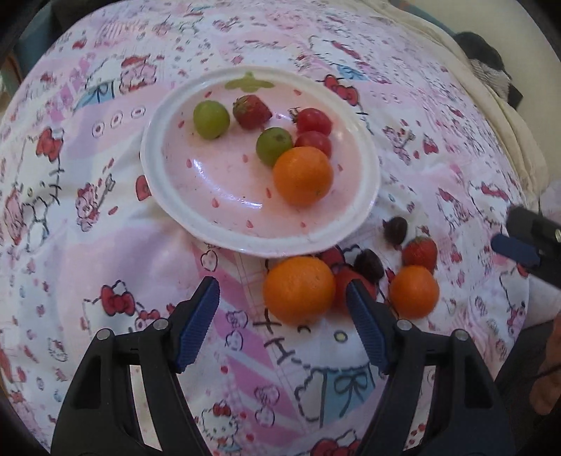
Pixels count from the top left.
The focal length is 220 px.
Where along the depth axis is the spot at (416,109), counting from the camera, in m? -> About 0.238 m.
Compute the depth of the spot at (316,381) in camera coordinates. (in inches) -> About 4.0 in.
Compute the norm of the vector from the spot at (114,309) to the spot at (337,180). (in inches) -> About 7.7 in.
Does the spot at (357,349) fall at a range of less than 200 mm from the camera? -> Yes.
